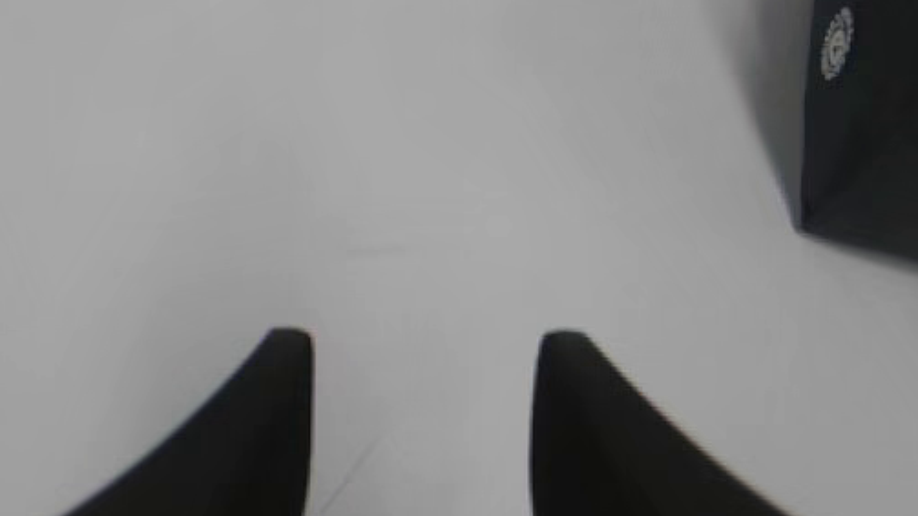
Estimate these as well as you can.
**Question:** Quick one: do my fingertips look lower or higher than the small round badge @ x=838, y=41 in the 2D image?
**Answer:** Lower.

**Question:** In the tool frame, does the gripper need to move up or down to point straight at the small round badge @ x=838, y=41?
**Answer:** Down.

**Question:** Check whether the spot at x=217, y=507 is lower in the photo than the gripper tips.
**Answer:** Yes.

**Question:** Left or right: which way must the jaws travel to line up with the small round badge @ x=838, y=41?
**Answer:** Right.

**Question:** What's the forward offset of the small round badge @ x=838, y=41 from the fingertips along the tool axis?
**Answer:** 0.309m.

